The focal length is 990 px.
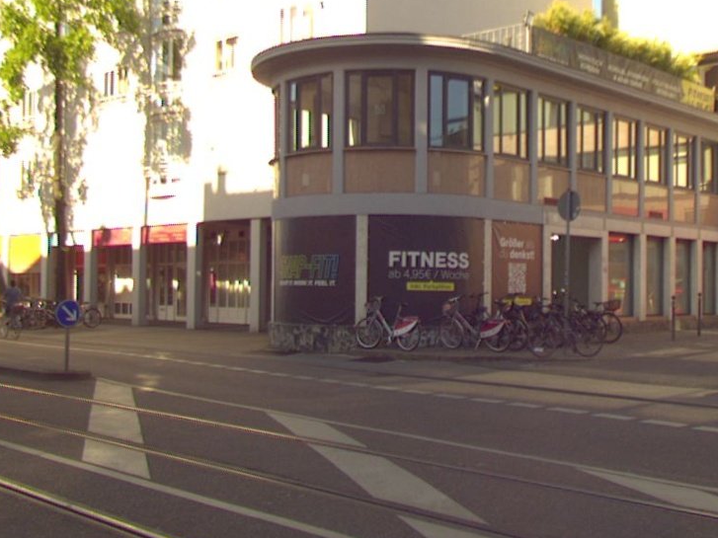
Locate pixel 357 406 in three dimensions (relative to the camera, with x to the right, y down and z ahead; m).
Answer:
(-0.02, 1.83, 13.50)

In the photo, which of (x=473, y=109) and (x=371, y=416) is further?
(x=473, y=109)

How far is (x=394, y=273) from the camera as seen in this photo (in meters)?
21.0

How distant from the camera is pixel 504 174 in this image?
73.5ft

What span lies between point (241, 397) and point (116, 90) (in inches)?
971

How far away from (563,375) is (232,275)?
825 inches

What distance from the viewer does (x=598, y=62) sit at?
86.7 feet

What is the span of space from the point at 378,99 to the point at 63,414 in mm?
14433

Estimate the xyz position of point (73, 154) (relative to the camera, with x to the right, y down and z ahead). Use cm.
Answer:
(-1103, -433, 3851)

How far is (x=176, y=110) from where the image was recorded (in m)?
34.0

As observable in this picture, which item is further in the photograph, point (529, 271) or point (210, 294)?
point (210, 294)

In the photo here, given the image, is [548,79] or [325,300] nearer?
[325,300]

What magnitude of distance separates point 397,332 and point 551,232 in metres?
5.52

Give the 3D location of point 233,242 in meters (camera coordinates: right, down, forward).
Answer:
(-4.58, -0.95, 36.37)

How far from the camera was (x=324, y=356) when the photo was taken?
70.0 feet

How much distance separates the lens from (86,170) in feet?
124

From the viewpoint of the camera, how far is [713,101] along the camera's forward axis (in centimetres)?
3154

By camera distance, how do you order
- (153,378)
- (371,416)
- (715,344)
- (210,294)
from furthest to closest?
(210,294)
(715,344)
(153,378)
(371,416)

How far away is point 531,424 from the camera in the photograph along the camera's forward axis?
11629 millimetres

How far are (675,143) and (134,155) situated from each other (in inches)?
735

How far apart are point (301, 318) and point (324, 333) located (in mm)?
754

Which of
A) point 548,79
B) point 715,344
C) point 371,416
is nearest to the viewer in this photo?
point 371,416

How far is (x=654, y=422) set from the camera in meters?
12.0
